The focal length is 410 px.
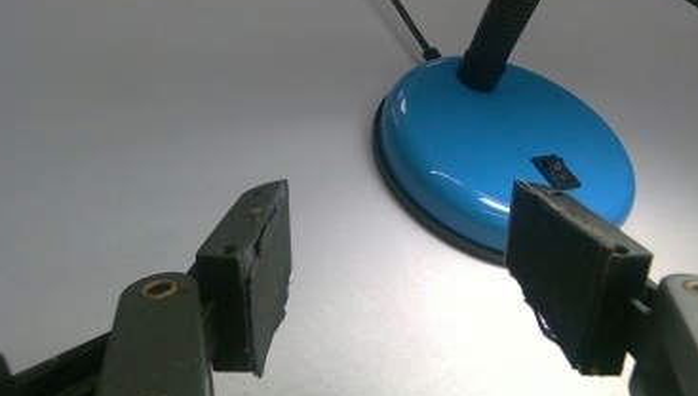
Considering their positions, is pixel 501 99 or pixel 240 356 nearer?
pixel 240 356

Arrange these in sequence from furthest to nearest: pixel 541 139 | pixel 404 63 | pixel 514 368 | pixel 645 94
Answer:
pixel 645 94 > pixel 404 63 > pixel 541 139 > pixel 514 368

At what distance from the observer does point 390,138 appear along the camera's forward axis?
0.202 m

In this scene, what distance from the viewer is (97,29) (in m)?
0.245

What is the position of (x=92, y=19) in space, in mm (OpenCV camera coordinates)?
(-153, -106, 250)

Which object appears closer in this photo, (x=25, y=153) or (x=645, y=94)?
(x=25, y=153)

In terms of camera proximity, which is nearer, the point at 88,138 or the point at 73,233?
the point at 73,233

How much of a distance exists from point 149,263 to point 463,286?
0.128 metres

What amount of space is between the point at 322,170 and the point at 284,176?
1.9 cm

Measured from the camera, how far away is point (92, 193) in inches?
6.86

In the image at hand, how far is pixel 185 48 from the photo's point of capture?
0.249 metres

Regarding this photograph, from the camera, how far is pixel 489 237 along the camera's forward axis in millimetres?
180

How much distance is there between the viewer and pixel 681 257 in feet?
0.687

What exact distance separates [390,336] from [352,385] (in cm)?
2.4

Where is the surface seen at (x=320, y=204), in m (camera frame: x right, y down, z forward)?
(-0.013, 0.003, 0.191)

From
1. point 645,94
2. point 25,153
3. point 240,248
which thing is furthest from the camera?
point 645,94

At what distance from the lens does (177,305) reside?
2.49 inches

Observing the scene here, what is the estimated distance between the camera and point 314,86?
0.246m

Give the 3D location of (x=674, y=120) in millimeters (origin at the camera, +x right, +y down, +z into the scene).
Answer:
(241, -57, 299)

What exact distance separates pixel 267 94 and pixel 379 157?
0.076 meters

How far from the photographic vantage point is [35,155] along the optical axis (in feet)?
0.597

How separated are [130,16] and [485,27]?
21.3 centimetres

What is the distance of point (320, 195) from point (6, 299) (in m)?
0.122
